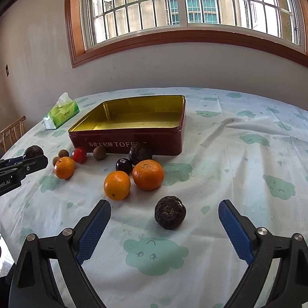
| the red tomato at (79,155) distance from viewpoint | 10 in. |
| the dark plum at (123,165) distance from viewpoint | 8 in. |
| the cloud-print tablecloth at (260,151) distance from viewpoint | 8 in. |
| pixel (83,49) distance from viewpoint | 30 in. |
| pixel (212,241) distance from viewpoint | 5 in. |
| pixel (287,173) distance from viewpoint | 7 in. |
